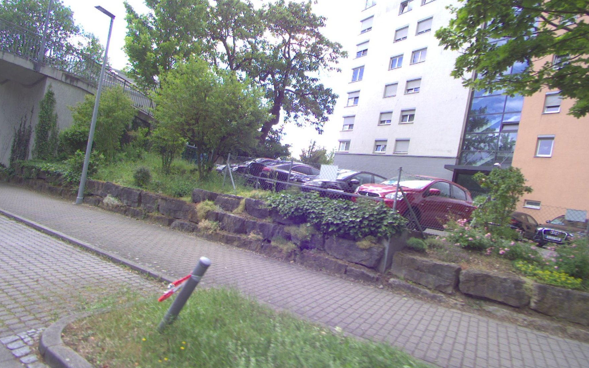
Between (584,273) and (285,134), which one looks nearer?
(584,273)

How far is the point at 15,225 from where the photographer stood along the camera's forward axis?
6.73 m

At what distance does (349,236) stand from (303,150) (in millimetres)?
34877

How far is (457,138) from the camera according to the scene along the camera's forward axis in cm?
2576

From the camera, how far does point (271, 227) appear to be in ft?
23.2

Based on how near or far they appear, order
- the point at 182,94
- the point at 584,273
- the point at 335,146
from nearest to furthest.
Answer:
the point at 584,273
the point at 182,94
the point at 335,146

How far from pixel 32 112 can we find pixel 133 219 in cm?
1100

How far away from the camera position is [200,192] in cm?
865

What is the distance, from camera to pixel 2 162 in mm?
16769

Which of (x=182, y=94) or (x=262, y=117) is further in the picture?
(x=262, y=117)

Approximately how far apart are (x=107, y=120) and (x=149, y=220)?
670cm

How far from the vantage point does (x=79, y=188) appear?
11241 millimetres

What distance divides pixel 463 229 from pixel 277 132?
73.5ft

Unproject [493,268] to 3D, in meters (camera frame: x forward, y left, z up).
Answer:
(5.42, -3.30, -1.34)

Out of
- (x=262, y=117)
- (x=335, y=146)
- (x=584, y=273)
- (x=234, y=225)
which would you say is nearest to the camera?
(x=584, y=273)

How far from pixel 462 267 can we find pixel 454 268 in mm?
320

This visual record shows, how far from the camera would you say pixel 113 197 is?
34.2 feet

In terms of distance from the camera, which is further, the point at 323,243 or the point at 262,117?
the point at 262,117

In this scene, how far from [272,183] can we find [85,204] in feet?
21.3

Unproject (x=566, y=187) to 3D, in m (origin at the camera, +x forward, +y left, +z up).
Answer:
(19.46, -16.19, -0.19)

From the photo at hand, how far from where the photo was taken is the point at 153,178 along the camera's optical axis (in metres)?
11.4

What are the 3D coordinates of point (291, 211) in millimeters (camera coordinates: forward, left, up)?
(6812, 66, -545)

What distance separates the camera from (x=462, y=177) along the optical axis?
27.7 metres
